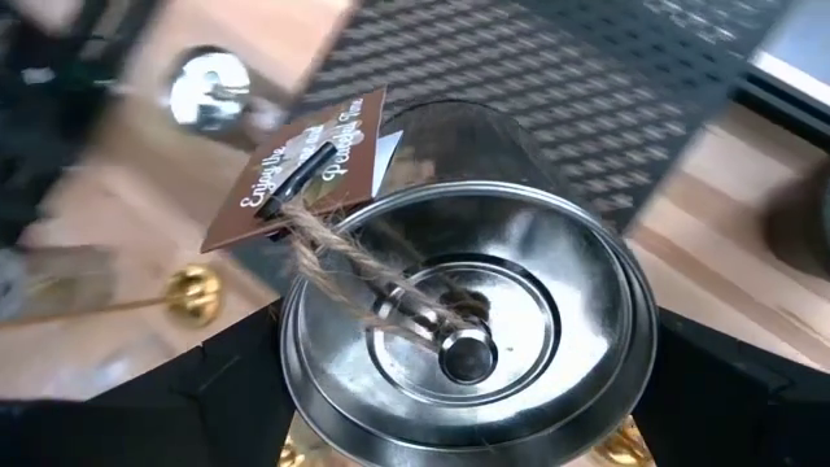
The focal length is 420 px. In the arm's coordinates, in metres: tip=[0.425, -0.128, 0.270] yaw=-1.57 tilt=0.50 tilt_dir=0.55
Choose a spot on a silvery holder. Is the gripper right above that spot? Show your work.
Silvery holder: at (458, 335)
Spot straight below the gripper: (462, 307)
Error right in the picture ≈ 0.005 m
Error up in the picture ≈ -0.002 m
Picture right, in the arm's axes = (cos(yaw), sin(yaw)) = (cos(-1.57), sin(-1.57)) = (0.001, -1.000)
Picture up, in the arm's axes = (-sin(yaw), cos(yaw)) = (1.000, 0.001)
Move = error right × picture right + error up × picture up = 0.005 × (0.001, -1.000) + (-0.002) × (1.000, 0.001) = (-0.002, -0.005) m
Goal = tip + move = (0.425, -0.128) + (-0.002, -0.005) = (0.423, -0.133) m
Distance to move = √((-0.002)² + (-0.005)²) = 0.005 m
Lined up (within 0.02 m)? 0.005 < 0.02, so yes
